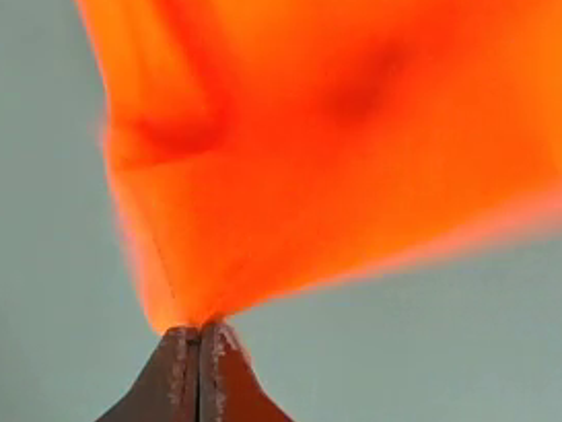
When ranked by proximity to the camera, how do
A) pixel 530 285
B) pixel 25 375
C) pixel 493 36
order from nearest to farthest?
pixel 493 36, pixel 530 285, pixel 25 375

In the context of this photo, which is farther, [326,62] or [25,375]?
[25,375]

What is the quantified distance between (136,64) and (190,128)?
0.03 metres

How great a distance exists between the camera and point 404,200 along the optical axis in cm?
27.2

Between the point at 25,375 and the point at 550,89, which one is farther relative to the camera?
the point at 25,375

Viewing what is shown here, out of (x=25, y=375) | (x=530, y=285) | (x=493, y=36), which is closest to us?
(x=493, y=36)

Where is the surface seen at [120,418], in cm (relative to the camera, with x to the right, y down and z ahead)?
(-2.0, 2.5, 9.6)

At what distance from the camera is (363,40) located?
0.849 ft

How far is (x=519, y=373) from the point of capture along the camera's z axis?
0.944ft

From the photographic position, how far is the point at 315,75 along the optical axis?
0.26 meters

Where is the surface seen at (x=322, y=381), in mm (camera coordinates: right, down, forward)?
(15, 65, 305)

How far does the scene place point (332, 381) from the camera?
0.998 ft

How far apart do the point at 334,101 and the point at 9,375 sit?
187 mm

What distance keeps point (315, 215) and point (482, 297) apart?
2.51 inches

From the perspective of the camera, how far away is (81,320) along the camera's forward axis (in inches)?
12.63

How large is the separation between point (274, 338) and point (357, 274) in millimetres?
41

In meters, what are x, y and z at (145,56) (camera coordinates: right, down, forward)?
(-0.046, -0.052, 0.269)

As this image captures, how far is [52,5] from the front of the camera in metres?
0.28

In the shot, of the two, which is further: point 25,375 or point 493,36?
point 25,375

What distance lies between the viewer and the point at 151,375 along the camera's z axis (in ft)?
0.37

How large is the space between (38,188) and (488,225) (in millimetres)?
167

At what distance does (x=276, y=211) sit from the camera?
27.6 cm

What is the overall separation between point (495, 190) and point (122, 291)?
0.14 metres
